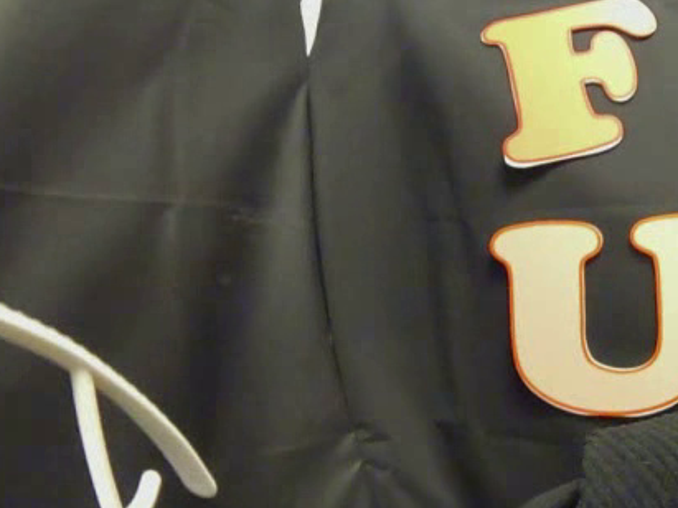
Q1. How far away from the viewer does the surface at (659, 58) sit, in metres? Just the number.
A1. 0.694

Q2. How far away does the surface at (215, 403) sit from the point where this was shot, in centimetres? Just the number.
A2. 68.1

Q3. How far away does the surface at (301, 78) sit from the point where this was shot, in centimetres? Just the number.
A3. 104.5

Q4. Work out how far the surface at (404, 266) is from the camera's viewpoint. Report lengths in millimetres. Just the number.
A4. 889

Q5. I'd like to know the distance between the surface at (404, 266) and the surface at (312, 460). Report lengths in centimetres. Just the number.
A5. 39.3

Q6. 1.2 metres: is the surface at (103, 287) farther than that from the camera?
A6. No.

